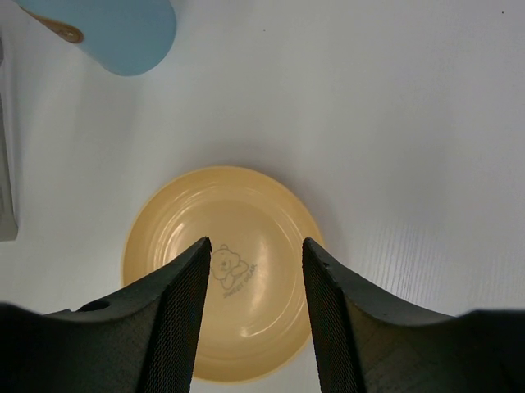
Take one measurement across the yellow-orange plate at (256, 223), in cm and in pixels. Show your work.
True size: about 19.4 cm
Edges: (167, 185), (297, 352)
Size in pixels = sqrt((297 - 167)^2 + (352 - 185)^2) = 212 px
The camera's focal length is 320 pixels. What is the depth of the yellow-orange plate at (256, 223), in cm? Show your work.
Depth = focal length * true size / size in pixels = 320 * 19.4 / 212 = 29.3 cm
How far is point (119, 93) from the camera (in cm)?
35.9
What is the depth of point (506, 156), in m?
0.28
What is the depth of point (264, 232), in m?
0.31
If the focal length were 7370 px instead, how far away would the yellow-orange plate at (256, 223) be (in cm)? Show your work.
Depth = focal length * true size / size in pixels = 7370 * 19.4 / 212 = 674.4 cm
